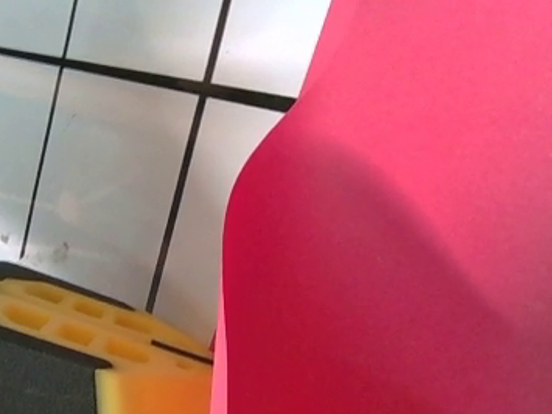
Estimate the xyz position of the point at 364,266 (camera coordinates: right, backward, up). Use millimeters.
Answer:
(17, -121, -12)

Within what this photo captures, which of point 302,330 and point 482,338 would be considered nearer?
point 482,338

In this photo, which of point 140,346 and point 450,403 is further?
point 140,346

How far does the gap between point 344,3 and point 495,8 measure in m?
0.04

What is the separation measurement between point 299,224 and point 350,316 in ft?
0.07

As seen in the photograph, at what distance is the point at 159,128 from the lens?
0.618 feet

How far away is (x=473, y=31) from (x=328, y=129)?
33 millimetres

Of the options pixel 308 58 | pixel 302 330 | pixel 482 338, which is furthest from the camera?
pixel 308 58

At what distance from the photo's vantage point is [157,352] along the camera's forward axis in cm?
13.8

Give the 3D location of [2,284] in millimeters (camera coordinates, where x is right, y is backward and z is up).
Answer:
(-68, -146, -19)

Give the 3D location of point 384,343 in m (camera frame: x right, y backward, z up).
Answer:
(0.020, -0.116, -0.026)

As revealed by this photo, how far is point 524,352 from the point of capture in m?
0.10

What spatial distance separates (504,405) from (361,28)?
0.08 m

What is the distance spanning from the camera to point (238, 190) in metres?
0.14

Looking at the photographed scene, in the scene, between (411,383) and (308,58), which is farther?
(308,58)

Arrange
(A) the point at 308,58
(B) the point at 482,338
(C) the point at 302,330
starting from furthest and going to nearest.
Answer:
1. (A) the point at 308,58
2. (C) the point at 302,330
3. (B) the point at 482,338

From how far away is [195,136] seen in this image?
0.573ft

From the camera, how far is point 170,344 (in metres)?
0.15

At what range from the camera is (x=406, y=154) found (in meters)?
0.12

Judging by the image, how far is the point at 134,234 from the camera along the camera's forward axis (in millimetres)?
191

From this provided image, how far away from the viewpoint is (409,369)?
112 mm

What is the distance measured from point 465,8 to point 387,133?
26mm

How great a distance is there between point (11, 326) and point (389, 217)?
0.259 feet
